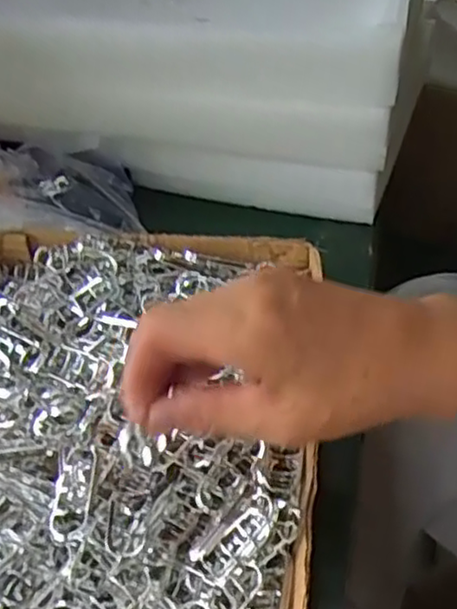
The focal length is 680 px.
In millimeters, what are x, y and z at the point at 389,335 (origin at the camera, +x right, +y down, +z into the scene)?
(67, 13, 279)

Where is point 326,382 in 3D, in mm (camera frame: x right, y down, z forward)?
(40, 32, 271)

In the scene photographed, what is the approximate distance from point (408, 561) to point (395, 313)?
0.679 meters

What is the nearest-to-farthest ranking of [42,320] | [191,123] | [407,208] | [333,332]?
[333,332], [42,320], [191,123], [407,208]

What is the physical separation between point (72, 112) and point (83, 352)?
0.230 m

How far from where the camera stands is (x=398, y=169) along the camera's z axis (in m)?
1.553

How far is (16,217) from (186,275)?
0.138 m

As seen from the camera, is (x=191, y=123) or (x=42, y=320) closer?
(x=42, y=320)

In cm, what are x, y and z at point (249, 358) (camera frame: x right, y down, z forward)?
(0.9, 2.2, 27.1)

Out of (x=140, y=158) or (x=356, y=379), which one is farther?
(x=140, y=158)

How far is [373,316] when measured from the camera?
0.926 feet

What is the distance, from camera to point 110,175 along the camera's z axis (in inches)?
22.80

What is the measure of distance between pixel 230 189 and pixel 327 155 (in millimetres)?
92

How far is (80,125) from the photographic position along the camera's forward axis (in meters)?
0.575

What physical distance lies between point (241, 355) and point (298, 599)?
12.0cm

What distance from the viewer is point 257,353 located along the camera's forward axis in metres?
0.270

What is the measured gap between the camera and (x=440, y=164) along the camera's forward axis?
1.532 metres

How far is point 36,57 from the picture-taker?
0.545 m

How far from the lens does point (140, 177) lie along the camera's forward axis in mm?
598

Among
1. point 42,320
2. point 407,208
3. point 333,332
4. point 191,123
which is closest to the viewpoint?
point 333,332

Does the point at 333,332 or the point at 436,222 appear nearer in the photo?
the point at 333,332

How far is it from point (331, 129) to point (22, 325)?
0.845 feet

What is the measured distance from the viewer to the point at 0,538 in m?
0.342
